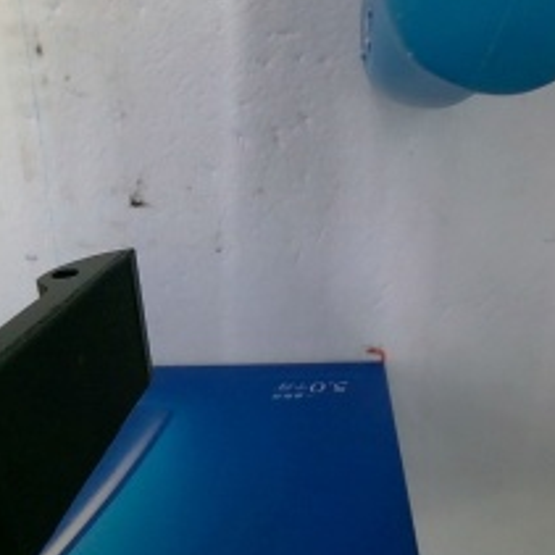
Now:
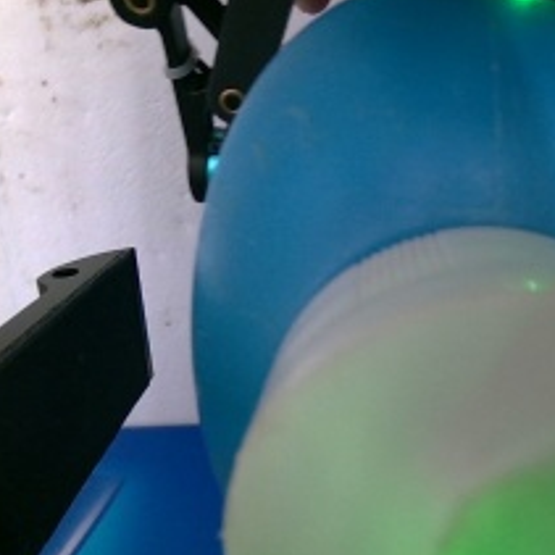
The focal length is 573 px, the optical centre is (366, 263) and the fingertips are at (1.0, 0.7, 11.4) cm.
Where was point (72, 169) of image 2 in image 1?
[122, 72]
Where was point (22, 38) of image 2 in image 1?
out of view
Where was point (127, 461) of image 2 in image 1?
[173, 397]
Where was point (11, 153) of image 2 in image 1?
[57, 52]
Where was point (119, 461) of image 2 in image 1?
[164, 397]
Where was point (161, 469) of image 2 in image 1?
[212, 405]
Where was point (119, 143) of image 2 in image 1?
[176, 44]
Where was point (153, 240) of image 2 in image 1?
[208, 155]
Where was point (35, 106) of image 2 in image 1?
out of view
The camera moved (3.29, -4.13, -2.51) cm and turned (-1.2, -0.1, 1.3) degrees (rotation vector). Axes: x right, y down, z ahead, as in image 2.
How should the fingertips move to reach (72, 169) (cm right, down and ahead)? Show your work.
In image 1: (122, 72)
Lens distortion: small
Without the rotation = (122, 72) rotated by (1.2, 0.1, -1.3) degrees = (117, 64)
Shift in y = 64 − 169 = -105 px
Pixels from centre = 64 − 263 = -199 px
Depth = (focal length × move down − pixels from centre × move ahead) / shift = (573 × (-4.13) − (-199) × (-2.51)) / (-105) = (-2366.49 − 499.49) / (-105) = -2865.98 / (-105) = 27.3 cm
Right of the camera = (x − centre x) × depth / focal length = (72 − 366) × 27.3 / 573 = -14.0 cm
Down from the camera = (y − centre y) × depth / focal length = (169 − 263) × 27.3 / 573 = -4.5 cm
From the fingertips = (right, down, depth) − fingertips = (-14.0, -4.5, 27.3) − (1.0, 0.7, 11.4) = (-15.0, -5.2, 15.9) cm
If I closed now, would that point be between the fingertips? no
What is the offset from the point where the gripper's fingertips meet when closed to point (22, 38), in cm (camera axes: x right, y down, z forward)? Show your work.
In image 1: out of view, so can't triangulate
Depth by eye ≈ 25.6 cm
Right of the camera ≈ -15.5 cm
Down from the camera ≈ -10.2 cm
From the fingertips = (right, down, depth) − fingertips = (-15.5, -10.2, 25.6) − (1.0, 0.7, 11.4) = (-16.5, -10.9, 14.2) cm
If I closed now, would that point be between the fingertips? no
